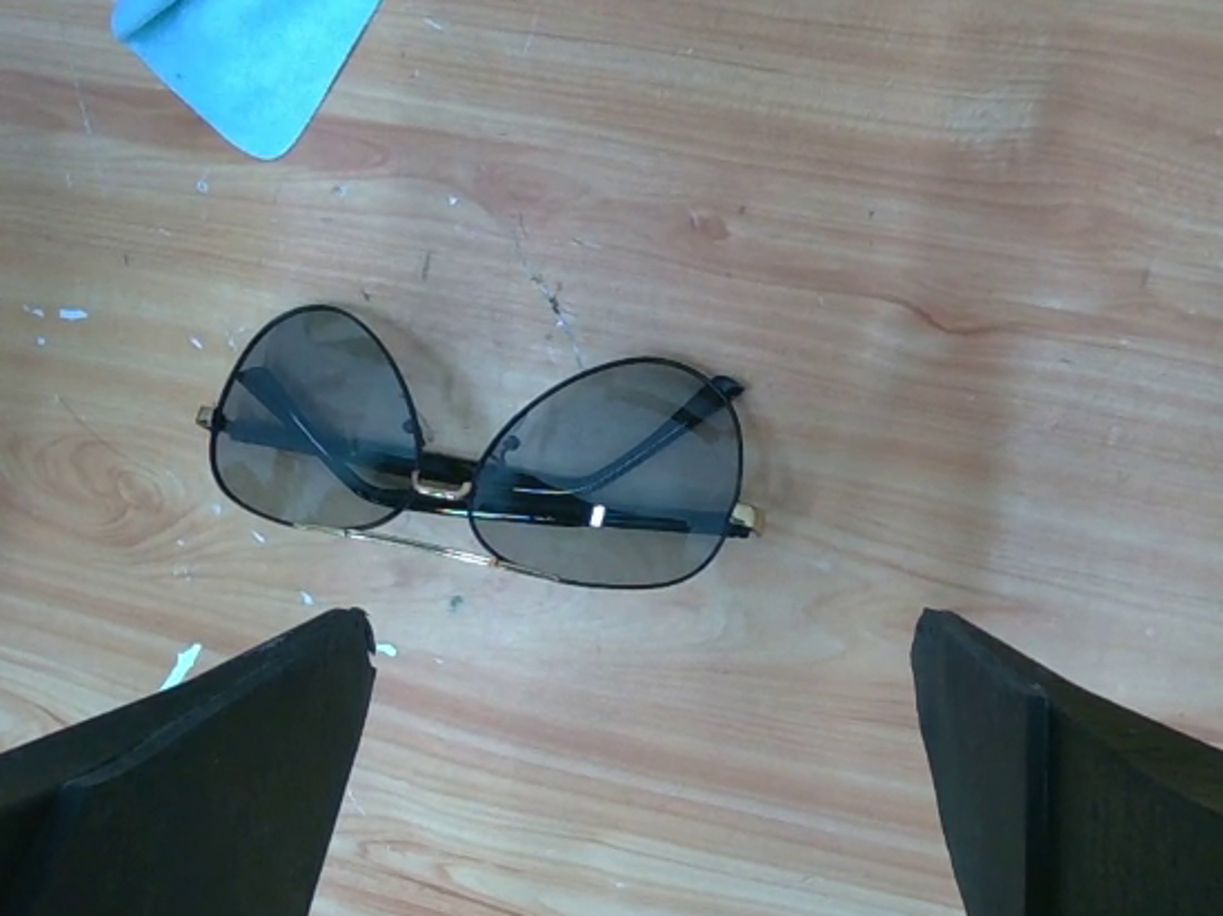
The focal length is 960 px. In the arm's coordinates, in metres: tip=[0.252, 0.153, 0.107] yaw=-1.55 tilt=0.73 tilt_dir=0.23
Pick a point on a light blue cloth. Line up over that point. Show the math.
Light blue cloth: pixel (243, 41)
Spot straight below the gripper: (719, 535)
Error right in the picture: about -0.119 m
Error up in the picture: about 0.119 m
Picture right, in the arm's axes = (cos(yaw), sin(yaw)) = (cos(-1.55), sin(-1.55)) = (0.021, -1.000)
Picture up, in the arm's axes = (-sin(yaw), cos(yaw)) = (1.000, 0.021)
Move = error right * picture right + error up * picture up = -0.119 * (0.021, -1.000) + 0.119 * (1.000, 0.021) = (0.117, 0.121) m
Target = tip + move = (0.252, 0.153) + (0.117, 0.121) = (0.369, 0.274) m
Length of the move = sqrt(0.117^2 + 0.121^2) = 0.168 m
Lined up to begin with (within 0.02 m)? 0.168 >= 0.02, so no
